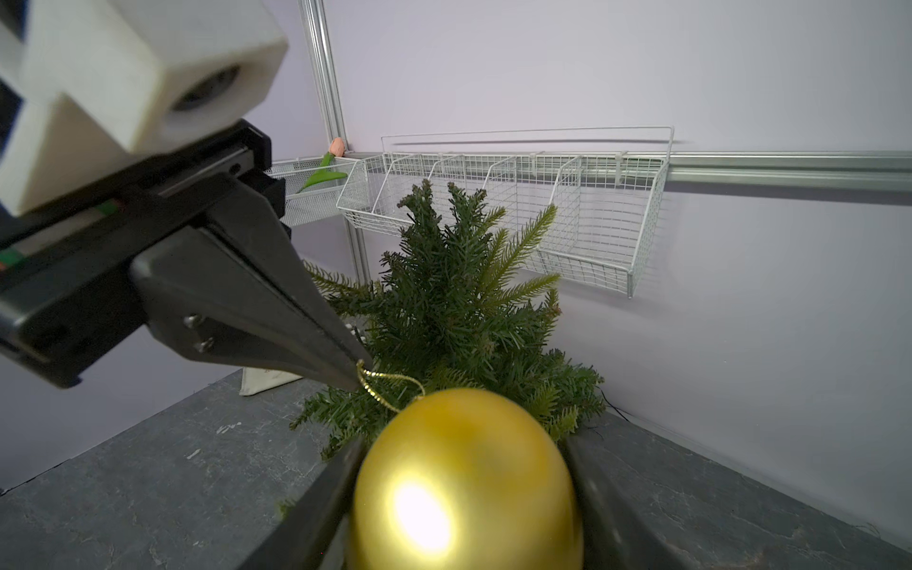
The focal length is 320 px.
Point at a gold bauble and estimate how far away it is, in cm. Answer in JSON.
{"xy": [467, 499], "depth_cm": 6.6}
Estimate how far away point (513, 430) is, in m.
0.078
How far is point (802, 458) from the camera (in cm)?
42.1
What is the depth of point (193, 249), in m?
0.092
